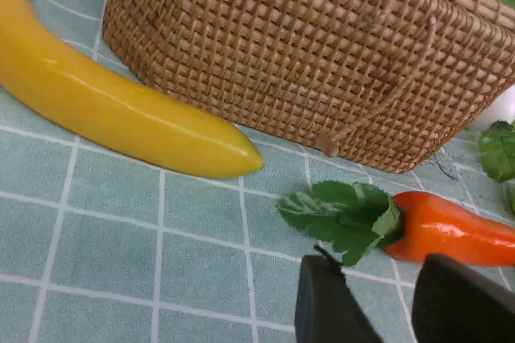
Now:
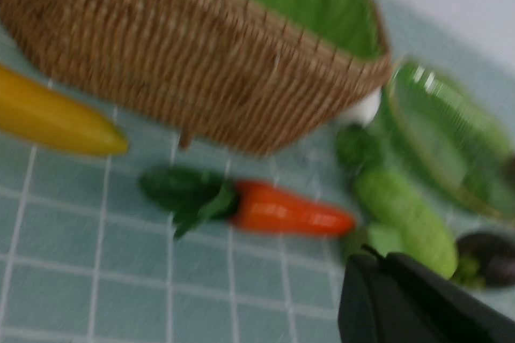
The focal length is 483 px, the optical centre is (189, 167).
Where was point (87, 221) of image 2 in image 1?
[233, 253]
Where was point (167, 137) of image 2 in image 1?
[297, 150]
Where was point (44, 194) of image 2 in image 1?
[181, 223]
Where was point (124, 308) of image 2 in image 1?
out of view
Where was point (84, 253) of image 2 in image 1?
[237, 292]
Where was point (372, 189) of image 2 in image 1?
out of view
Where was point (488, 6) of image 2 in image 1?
out of view
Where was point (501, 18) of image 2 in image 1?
out of view
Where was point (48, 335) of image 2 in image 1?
out of view
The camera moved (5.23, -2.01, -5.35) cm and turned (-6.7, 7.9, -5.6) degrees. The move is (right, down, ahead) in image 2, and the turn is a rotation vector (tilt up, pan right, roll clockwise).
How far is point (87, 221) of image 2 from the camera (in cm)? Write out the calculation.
In image 1: (233, 253)
Lens distortion: small
With the camera's turn undone = (233, 253) rotated by (6.7, -7.9, 5.6) degrees = (160, 196)
Parallax in x = 160 - 87 = 73 px
Pixels from centre = 160 - 189 = -29 px
Depth = (focal length × move right - pixels from centre × move ahead) / parallax = (483 × 5.23 - (-29) × (-5.35)) / 73 = (2526.09 - 155.15) / 73 = 2370.94 / 73 = 32.5 cm
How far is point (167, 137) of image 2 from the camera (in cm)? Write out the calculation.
In image 1: (297, 150)
Lens distortion: small
With the camera's turn undone = (297, 150) rotated by (6.7, -7.9, 5.6) degrees = (233, 101)
Parallax in x = 233 - 167 = 66 px
Pixels from centre = 233 - 189 = 44 px
Depth = (focal length × move right - pixels from centre × move ahead) / parallax = (483 × 5.23 - 44 × (-5.35)) / 66 = (2526.09 - (-235.4)) / 66 = 2761.49 / 66 = 41.8 cm
